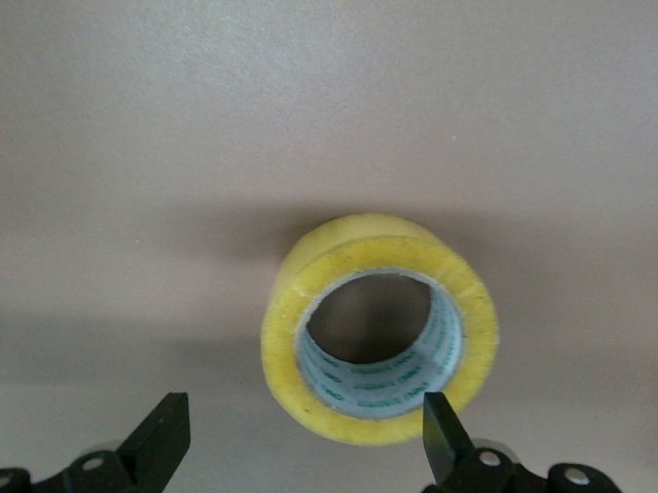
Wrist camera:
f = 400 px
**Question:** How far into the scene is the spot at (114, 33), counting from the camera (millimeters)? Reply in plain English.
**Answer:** The spot at (114, 33) sits 180 mm from the camera.

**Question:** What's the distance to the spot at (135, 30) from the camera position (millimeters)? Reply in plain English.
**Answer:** The distance between the lens and the spot at (135, 30) is 180 mm.

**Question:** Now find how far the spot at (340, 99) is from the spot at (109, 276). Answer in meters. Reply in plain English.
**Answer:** distance from the spot at (109, 276) to the spot at (340, 99) is roughly 0.154 m

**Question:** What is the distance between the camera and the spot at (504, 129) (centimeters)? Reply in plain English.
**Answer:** The spot at (504, 129) appears at a camera distance of 20.4 cm.

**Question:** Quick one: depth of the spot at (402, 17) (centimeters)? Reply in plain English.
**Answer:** In camera coordinates, the spot at (402, 17) has a depth of 18.6 cm.

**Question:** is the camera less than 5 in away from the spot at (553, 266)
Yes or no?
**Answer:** No

